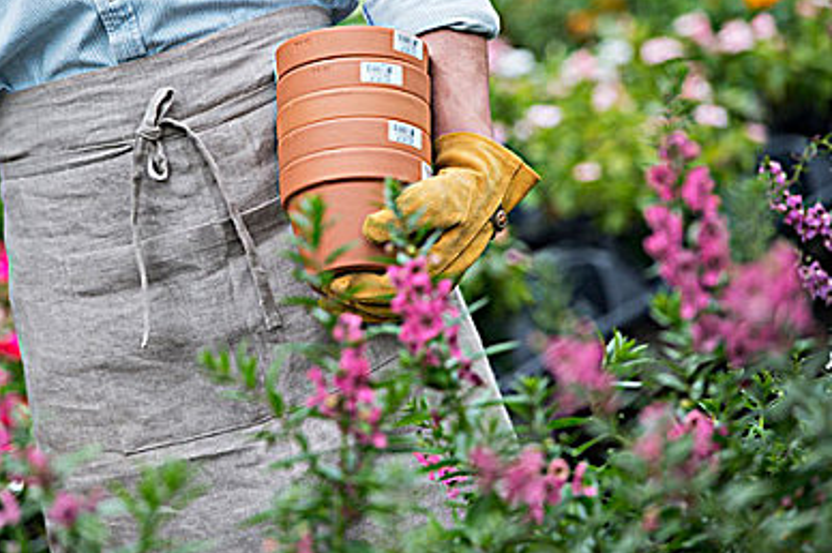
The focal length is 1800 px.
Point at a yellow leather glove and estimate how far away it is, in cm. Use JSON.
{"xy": [447, 208], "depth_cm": 152.9}
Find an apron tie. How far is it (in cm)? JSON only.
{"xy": [159, 174], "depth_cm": 170.6}
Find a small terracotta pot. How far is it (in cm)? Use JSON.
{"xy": [352, 78], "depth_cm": 158.4}
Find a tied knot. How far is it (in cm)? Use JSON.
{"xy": [155, 131], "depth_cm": 169.5}
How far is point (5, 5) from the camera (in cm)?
173.6
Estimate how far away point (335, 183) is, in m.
1.56
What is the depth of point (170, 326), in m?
1.72
